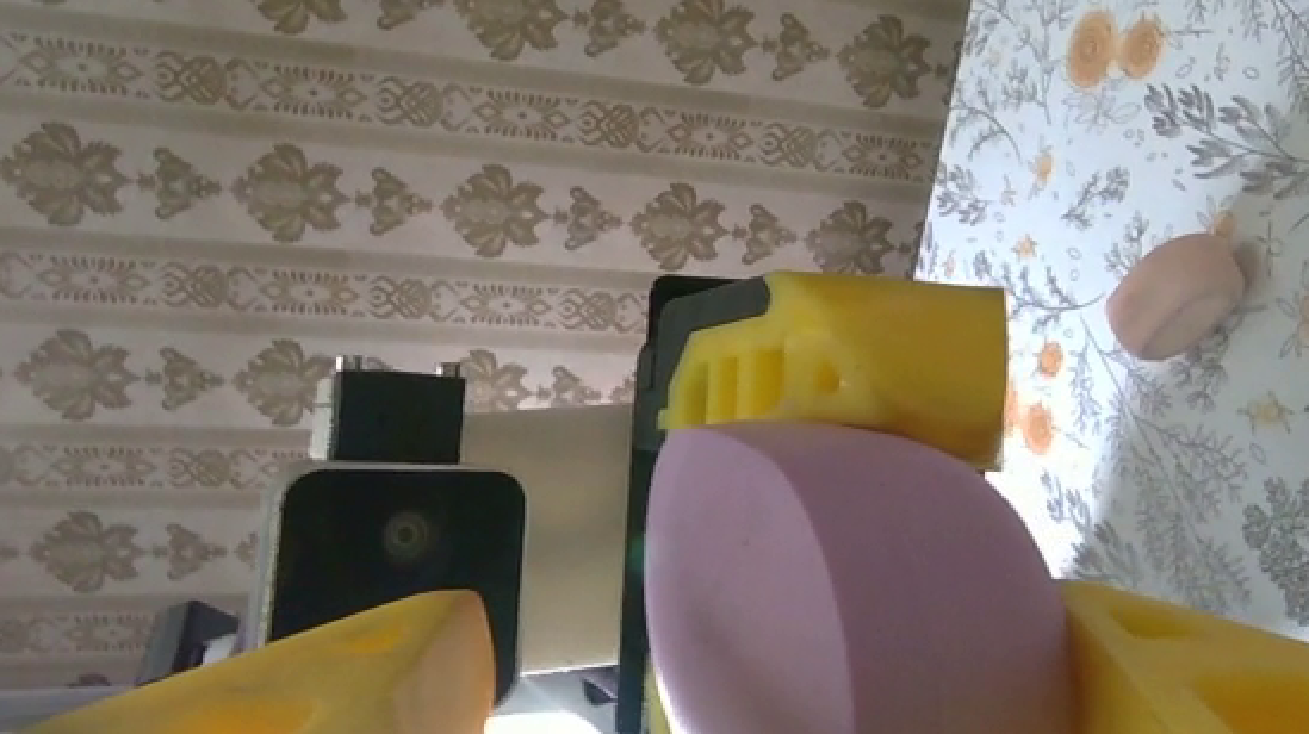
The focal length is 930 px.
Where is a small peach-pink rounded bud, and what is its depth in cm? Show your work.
Location: (1174, 294)
Endpoints: (1111, 328), (1237, 265)
Span in the image = sqrt((1237 - 1111)**2 + (328 - 265)**2) = 141 px
Actual span ~ 5.3 cm
Depth = focal length * actual span / span in the image = 930 * 5.3 / 141 = 35.0 cm
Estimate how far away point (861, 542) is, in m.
0.077
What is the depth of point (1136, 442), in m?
0.427
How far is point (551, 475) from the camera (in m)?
0.180
